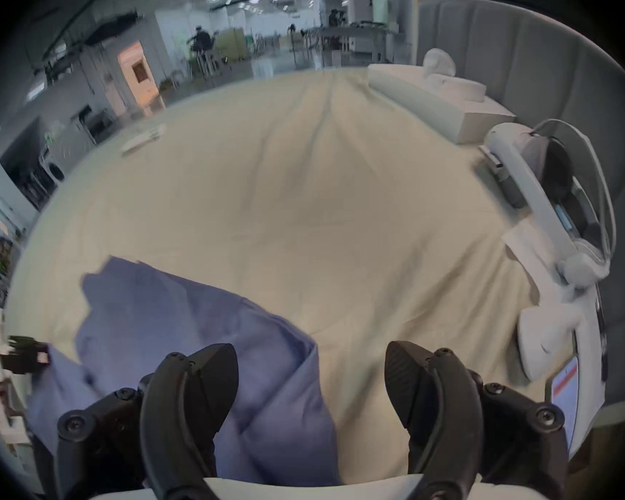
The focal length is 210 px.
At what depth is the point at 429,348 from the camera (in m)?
0.115

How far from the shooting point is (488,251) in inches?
5.85

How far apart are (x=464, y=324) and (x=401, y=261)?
7.0 centimetres

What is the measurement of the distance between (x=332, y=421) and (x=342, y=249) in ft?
0.403

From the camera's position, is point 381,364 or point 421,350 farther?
point 381,364

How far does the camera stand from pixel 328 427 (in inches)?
3.67

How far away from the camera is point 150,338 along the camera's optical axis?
0.128 meters

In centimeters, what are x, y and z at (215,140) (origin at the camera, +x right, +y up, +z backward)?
(-15.6, 17.8, -28.3)

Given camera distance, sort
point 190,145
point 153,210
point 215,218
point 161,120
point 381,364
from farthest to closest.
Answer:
1. point 161,120
2. point 190,145
3. point 153,210
4. point 215,218
5. point 381,364

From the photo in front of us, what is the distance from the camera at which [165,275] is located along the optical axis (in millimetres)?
160

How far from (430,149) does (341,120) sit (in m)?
0.138

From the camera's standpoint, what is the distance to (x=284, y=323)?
12.9cm

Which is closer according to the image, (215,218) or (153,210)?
(215,218)

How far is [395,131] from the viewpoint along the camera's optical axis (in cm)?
25.4

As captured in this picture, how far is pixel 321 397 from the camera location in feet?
0.345

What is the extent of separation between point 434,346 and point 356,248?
0.310 ft

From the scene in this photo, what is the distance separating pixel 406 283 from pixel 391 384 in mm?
75

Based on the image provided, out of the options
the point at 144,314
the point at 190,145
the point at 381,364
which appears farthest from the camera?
the point at 190,145

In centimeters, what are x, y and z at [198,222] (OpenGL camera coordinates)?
(-11.5, 2.9, -18.9)

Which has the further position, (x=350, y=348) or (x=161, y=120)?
(x=161, y=120)

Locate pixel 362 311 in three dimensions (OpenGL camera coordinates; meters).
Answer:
(0.034, -0.042, -0.135)

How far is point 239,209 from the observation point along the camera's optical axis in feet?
0.633

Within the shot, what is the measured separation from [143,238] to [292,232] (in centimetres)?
18.0
